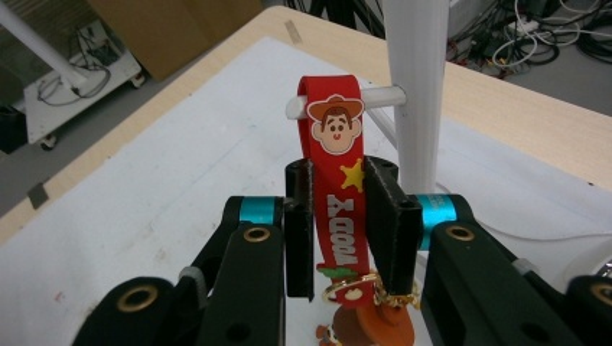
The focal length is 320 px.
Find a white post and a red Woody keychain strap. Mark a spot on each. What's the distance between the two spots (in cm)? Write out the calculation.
White post: pixel (414, 18), depth ~ 9.5 cm
Red Woody keychain strap: pixel (329, 126), depth ~ 9.6 cm
Difference in the image plane ~ 4.2 cm
Depth difference = 9.6 - 9.5 = 0.1 cm
Straight-line distance = sqrt(difference in the image plane**2 + depth difference**2) = sqrt(4.2**2 + 0.1**2) = 4.2 cm
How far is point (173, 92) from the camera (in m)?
0.45
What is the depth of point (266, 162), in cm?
30.6
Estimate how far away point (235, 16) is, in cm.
170.7
